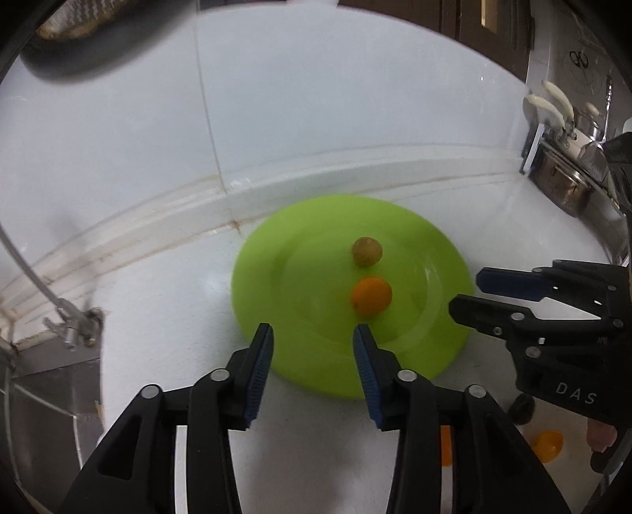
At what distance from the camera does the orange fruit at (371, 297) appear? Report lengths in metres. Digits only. 0.171
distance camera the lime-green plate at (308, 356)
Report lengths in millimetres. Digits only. 161
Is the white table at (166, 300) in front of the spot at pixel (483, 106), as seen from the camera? yes
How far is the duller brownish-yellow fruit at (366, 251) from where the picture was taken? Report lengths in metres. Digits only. 0.215
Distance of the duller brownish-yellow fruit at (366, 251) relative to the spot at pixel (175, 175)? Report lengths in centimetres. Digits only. 21.0
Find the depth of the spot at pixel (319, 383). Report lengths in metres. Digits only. 0.144
